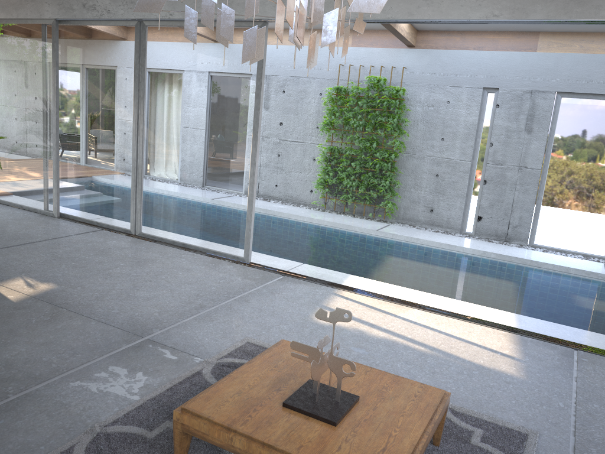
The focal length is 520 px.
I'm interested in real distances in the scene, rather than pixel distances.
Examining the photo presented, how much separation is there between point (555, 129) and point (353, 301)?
5103mm

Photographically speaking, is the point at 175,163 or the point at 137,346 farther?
the point at 175,163

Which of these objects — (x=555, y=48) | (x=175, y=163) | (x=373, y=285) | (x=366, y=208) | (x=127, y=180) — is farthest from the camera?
(x=366, y=208)

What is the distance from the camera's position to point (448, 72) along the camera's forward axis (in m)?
8.83

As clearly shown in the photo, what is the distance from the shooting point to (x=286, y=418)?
99.6 inches

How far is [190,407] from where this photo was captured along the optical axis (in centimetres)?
254

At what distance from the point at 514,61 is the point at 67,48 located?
6.69 metres

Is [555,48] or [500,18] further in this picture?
[555,48]

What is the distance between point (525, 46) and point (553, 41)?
1.31 ft

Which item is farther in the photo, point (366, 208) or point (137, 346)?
point (366, 208)

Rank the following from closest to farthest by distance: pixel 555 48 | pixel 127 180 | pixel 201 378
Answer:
pixel 201 378
pixel 127 180
pixel 555 48

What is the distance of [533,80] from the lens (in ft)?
27.0

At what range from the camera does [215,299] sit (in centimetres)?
499

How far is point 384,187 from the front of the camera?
9.41m

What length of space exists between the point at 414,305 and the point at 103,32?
5.22 metres

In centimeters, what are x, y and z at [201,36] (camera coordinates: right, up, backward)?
(-117, 221, -610)

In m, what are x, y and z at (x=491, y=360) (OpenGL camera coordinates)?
(1.52, -1.08, -4.21)

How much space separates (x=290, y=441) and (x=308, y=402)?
12.6 inches

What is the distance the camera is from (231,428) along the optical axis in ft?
7.92

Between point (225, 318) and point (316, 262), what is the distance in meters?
2.44

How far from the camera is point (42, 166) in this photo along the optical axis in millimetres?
7617

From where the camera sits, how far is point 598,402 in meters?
3.70

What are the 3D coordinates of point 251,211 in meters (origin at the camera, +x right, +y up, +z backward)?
(-0.60, 0.18, -6.11)
